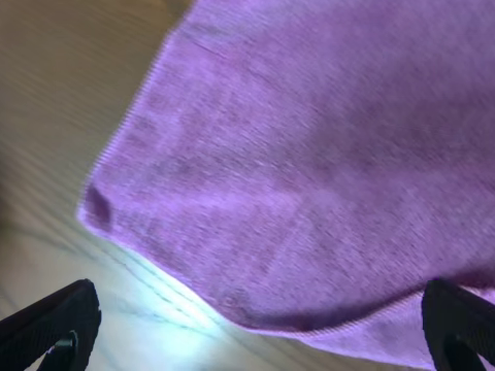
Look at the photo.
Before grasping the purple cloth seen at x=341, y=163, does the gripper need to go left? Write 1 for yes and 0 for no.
0
